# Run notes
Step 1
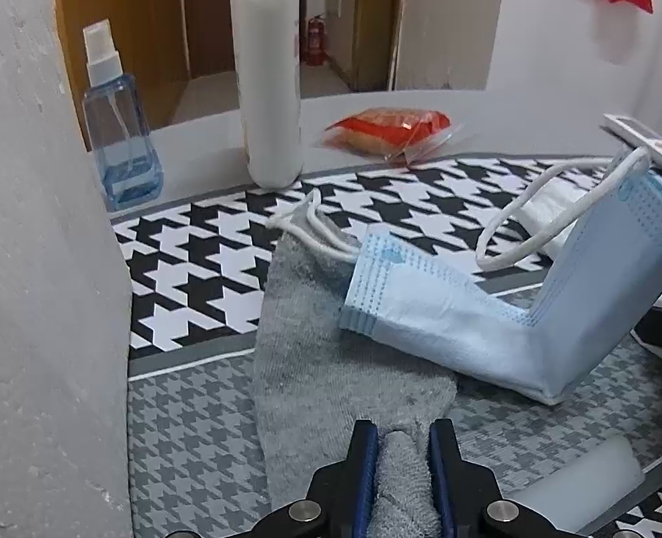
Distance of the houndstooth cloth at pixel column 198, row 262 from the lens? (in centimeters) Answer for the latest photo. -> 21.1 cm
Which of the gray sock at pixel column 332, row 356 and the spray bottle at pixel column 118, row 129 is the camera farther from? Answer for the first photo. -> The spray bottle
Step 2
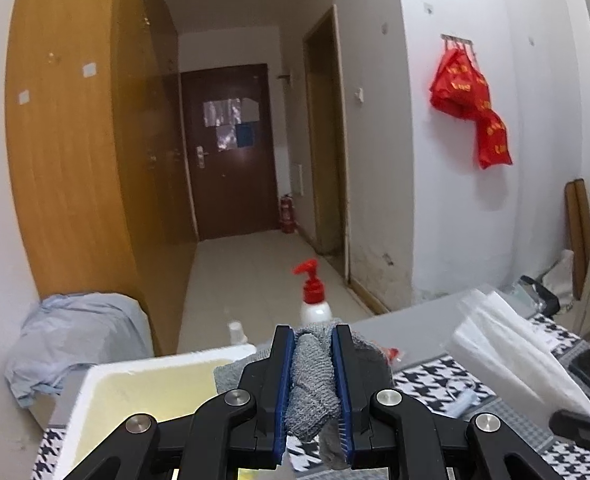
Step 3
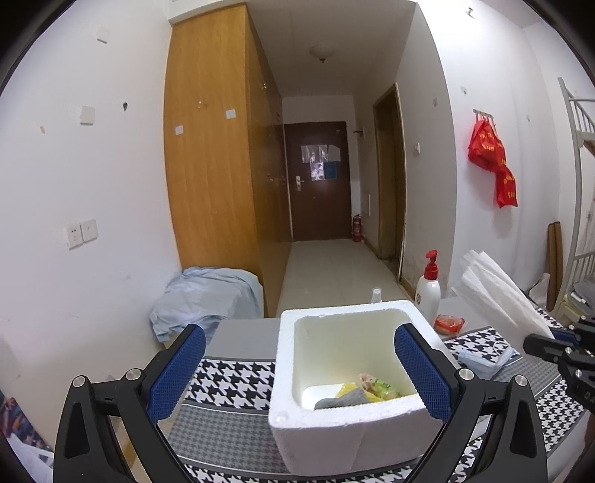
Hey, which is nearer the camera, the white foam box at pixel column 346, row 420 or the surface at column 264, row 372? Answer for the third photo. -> The white foam box at pixel column 346, row 420
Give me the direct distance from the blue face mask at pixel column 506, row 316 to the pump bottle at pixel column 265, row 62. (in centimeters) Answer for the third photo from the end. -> 17.6 cm
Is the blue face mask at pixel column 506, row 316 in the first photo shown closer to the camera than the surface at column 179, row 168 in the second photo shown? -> Yes
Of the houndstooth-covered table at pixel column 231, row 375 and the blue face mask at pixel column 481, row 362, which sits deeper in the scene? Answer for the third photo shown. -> The houndstooth-covered table
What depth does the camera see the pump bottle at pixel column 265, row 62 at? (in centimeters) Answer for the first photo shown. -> 20.2 cm
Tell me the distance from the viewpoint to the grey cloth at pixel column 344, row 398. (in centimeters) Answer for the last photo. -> 24.2 cm
